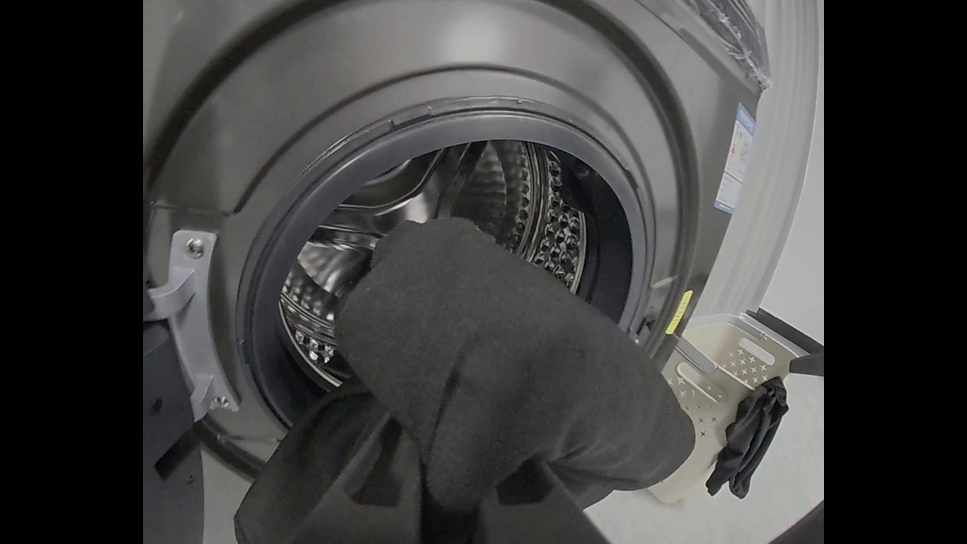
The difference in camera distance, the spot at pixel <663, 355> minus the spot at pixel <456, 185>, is -8.4 centimetres.
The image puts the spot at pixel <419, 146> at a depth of 14.2 centimetres.
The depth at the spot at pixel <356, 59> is 11.4 centimetres.
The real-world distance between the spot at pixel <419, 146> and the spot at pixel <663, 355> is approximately 38.4 centimetres.
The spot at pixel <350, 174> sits 13.4 centimetres from the camera.
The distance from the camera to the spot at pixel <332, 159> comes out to 12.8 centimetres.
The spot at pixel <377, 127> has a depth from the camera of 13.0 centimetres.
